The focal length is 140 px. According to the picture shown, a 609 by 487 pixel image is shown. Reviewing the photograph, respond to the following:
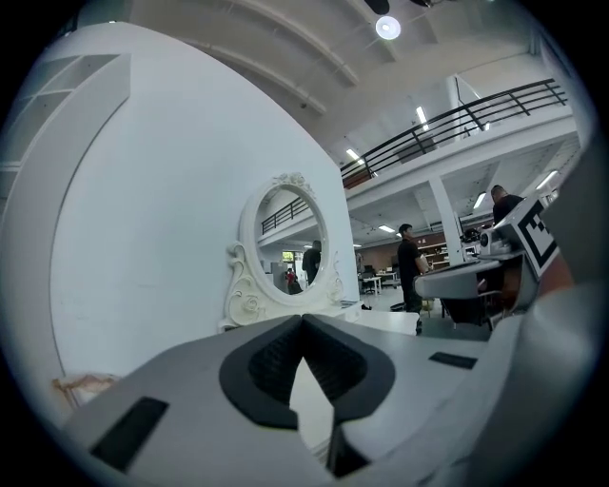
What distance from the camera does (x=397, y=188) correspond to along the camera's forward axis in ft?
7.93

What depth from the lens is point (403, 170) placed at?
2.22 metres

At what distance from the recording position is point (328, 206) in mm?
1007

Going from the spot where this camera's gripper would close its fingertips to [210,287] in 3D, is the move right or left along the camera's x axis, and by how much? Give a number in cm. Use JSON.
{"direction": "left", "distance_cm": 33.4}

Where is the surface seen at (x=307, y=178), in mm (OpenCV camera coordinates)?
(32, -424, 918)

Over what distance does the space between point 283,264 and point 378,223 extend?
502.2cm

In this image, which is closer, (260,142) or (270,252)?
(270,252)

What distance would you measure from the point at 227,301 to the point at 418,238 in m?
7.80

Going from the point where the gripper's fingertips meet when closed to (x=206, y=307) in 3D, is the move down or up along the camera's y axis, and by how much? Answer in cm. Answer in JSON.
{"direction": "down", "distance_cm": 17.9}

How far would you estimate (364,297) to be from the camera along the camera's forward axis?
5.28 meters

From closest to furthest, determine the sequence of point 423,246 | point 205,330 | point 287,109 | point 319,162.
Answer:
point 205,330
point 319,162
point 287,109
point 423,246

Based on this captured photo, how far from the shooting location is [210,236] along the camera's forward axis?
480 mm

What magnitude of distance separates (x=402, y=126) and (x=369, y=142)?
4.067 ft

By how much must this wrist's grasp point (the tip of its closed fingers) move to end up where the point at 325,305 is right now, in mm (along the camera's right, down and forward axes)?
(116, 299, 624)

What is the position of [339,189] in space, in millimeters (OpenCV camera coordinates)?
(318, -453, 1201)

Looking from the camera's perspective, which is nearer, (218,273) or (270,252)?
(218,273)

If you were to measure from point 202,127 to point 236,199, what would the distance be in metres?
0.43

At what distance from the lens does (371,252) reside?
6.58m

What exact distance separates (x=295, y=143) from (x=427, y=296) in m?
1.14

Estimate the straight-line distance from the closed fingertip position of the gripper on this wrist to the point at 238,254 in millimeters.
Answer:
465

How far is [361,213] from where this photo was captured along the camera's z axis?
3736 millimetres

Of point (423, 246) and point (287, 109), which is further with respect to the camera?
point (423, 246)

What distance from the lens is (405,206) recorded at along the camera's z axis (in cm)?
328.4

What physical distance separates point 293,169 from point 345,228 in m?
0.60

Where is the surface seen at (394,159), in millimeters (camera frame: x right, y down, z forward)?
(2104, -1889, 2714)

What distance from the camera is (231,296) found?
0.45 m

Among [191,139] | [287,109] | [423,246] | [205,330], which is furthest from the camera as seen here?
[423,246]
